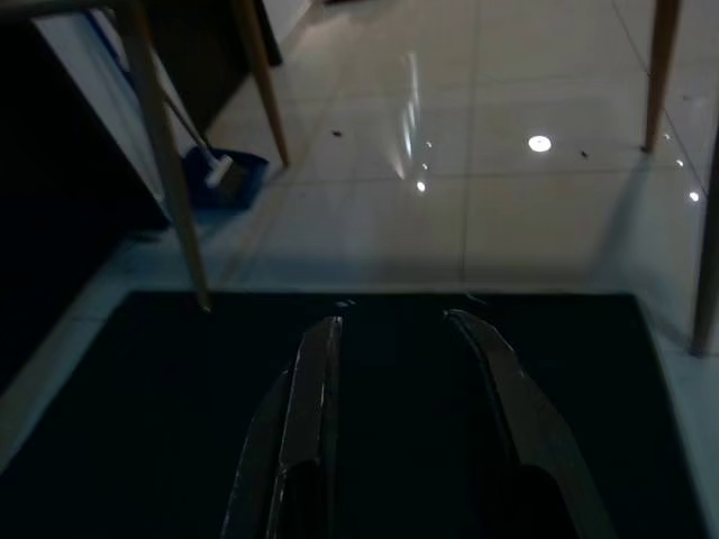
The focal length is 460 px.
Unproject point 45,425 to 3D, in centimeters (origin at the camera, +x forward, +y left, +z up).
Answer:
(101.0, 69.2, -35.5)

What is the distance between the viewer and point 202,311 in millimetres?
1133

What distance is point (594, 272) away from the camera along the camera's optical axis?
967 millimetres

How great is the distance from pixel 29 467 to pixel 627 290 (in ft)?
4.197

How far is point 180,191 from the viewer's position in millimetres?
924

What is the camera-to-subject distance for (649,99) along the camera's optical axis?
107.5cm

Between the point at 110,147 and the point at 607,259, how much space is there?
1256mm

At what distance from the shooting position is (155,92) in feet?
2.644

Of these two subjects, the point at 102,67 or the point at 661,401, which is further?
the point at 102,67

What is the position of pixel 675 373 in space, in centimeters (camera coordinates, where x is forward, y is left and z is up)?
(80.2, -55.8, -19.2)

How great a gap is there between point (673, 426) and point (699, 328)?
172mm

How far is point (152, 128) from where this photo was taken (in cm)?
83.8

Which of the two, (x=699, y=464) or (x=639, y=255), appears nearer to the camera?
(x=699, y=464)

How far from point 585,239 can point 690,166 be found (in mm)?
367

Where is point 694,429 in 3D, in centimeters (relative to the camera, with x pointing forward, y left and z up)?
(73.6, -54.2, -26.6)

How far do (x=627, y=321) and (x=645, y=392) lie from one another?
0.145 meters

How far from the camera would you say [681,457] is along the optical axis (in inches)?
28.03

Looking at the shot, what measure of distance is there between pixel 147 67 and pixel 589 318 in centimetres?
93.4

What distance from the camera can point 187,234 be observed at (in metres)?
0.977

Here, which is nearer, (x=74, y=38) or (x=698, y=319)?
(x=698, y=319)

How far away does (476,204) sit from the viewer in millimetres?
1187
